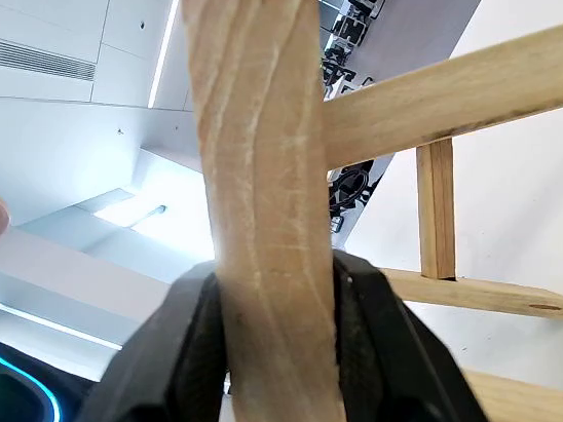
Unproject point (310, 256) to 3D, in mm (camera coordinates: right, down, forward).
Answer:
(7, 11, 72)

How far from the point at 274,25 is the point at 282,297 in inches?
2.46

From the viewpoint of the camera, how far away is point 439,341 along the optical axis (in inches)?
2.33

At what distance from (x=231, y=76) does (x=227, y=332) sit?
0.198 ft

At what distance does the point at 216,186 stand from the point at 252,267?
2.1 cm

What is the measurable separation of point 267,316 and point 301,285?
0.011 metres

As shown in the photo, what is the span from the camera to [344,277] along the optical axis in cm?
7.2

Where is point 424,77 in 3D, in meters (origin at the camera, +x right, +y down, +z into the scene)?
(0.041, -0.038, 0.090)

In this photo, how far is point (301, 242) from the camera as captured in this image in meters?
0.072

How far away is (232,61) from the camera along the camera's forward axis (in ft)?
0.244

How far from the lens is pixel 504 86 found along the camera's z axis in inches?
3.49

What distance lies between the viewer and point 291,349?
0.242ft

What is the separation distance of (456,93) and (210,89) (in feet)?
0.224

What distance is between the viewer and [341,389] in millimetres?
74

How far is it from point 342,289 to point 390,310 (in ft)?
0.043

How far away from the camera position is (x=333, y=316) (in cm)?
7.2

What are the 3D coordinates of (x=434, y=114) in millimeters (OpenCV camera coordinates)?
(44, -28, 90)

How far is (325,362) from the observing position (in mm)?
74
